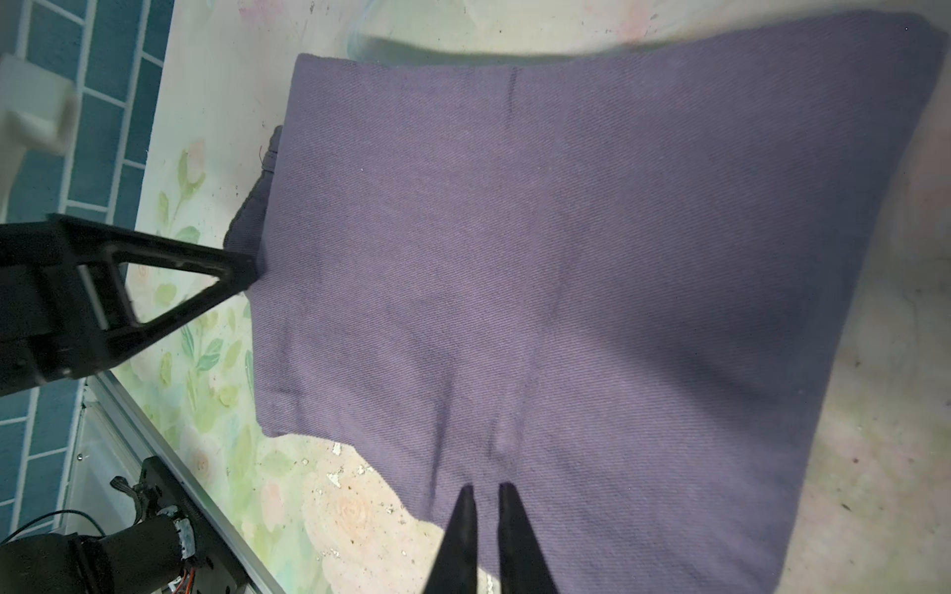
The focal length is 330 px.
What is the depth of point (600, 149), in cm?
16.5
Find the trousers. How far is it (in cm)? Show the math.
Pixel: (566, 258)
Edges: (249, 302), (850, 302)
Size in pixels = 850 - 249 = 601 px
True size ≈ 31.3 cm
Depth = focal length × true size / size in pixels = 330 × 31.3 / 601 = 17.2 cm
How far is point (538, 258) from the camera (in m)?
0.17
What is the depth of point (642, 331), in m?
0.15
